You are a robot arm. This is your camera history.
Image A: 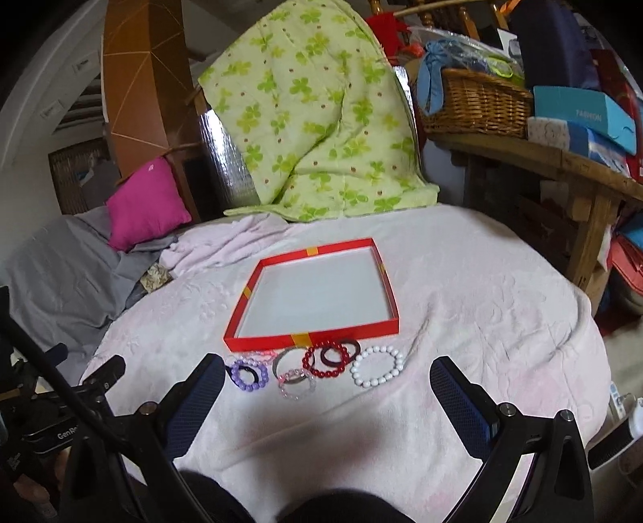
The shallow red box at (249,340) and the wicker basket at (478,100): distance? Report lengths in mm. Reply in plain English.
Best guess: 844 mm.
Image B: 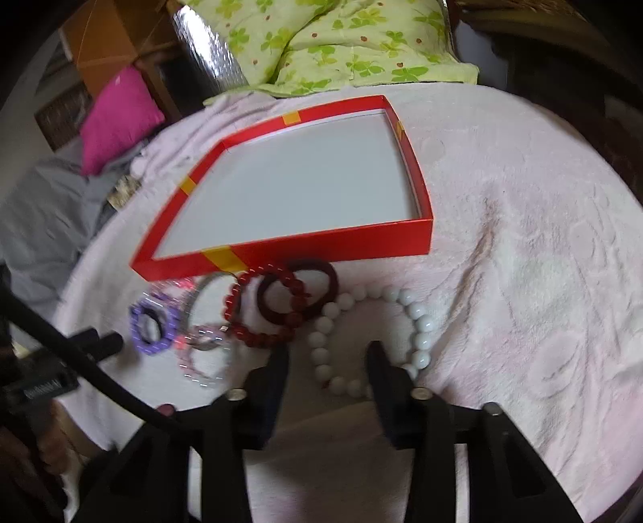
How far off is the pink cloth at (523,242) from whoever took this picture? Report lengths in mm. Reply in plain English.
132 mm.
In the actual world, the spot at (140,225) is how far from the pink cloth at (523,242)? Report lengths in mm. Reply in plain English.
I'd say 480 mm.
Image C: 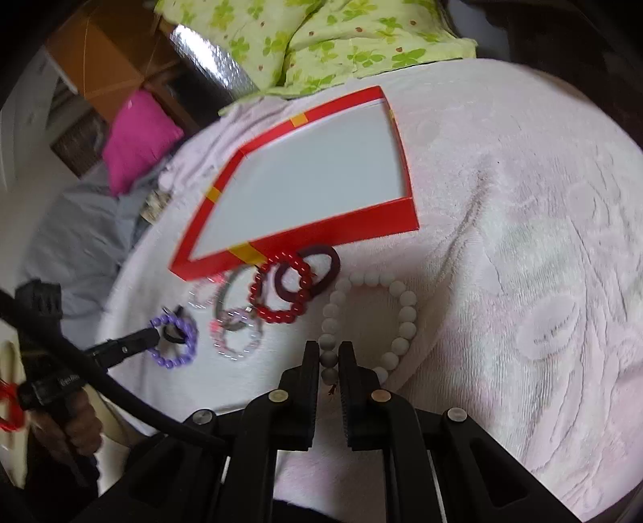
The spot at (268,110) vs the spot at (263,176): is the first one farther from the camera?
yes
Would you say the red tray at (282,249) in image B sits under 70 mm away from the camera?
no
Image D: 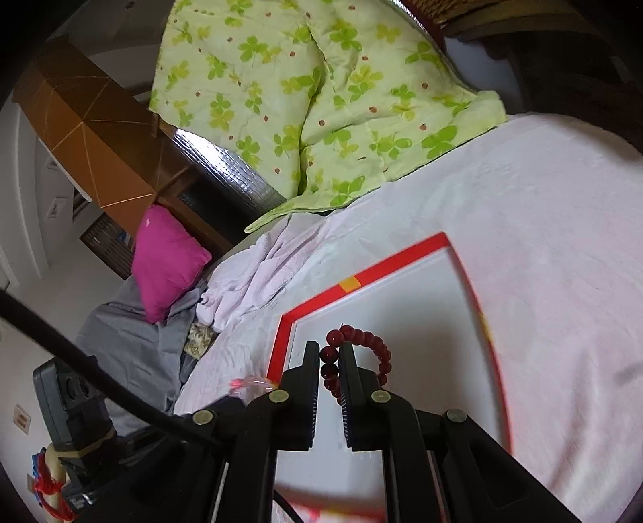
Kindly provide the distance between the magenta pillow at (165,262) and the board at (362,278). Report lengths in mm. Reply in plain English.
Around 749 mm.
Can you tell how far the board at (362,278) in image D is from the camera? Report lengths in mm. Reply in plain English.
Maybe 312 mm.
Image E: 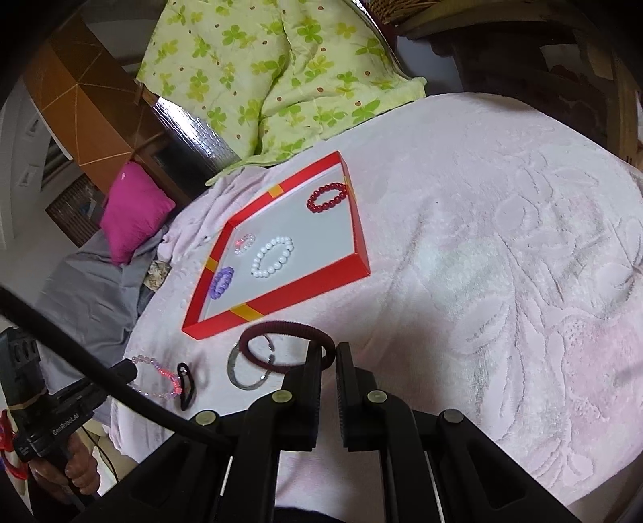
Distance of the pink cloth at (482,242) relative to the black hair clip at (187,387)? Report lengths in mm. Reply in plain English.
About 372 mm apart.
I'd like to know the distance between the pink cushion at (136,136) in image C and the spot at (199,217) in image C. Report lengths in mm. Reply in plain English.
Somewhere around 732 mm.
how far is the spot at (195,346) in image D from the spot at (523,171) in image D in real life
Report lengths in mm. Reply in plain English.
roughly 867 mm
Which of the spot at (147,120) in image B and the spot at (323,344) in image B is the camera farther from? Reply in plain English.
The spot at (147,120) in image B, it's more distant.
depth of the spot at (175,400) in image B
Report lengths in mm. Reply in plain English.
Estimated at 136 mm.
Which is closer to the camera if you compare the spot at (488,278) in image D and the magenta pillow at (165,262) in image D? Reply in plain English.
The spot at (488,278) in image D is closer to the camera.
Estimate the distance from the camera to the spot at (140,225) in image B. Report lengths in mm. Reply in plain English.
It's roughly 312 mm from the lens.
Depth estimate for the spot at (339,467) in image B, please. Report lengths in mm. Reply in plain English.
The spot at (339,467) in image B sits about 95 mm away.
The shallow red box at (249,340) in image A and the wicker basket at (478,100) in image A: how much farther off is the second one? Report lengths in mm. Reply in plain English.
About 120 mm.
